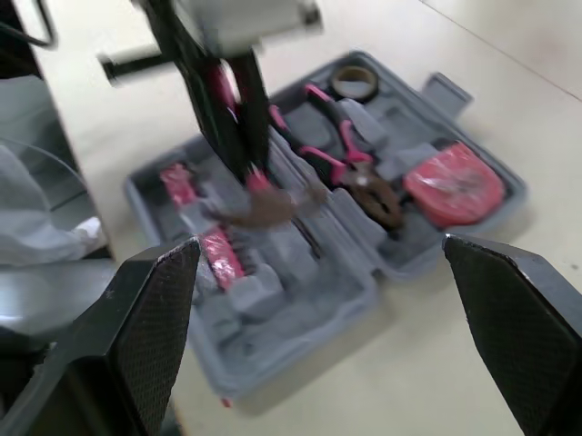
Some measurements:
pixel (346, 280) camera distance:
233 millimetres
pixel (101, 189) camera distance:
312 millimetres
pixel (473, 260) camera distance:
86 millimetres
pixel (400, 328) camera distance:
222 millimetres
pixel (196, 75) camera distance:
179 millimetres
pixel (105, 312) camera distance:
62 millimetres
